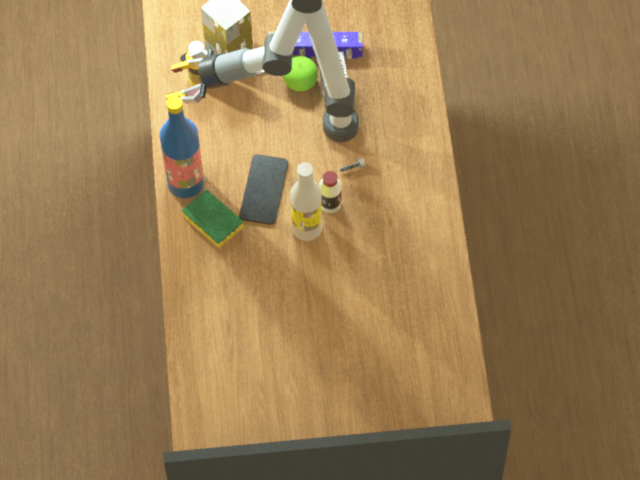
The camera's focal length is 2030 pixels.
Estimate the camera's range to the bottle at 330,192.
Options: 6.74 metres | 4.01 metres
4.01 metres
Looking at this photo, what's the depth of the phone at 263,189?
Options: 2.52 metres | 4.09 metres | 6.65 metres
4.09 metres
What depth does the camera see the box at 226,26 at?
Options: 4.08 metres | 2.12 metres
4.08 metres
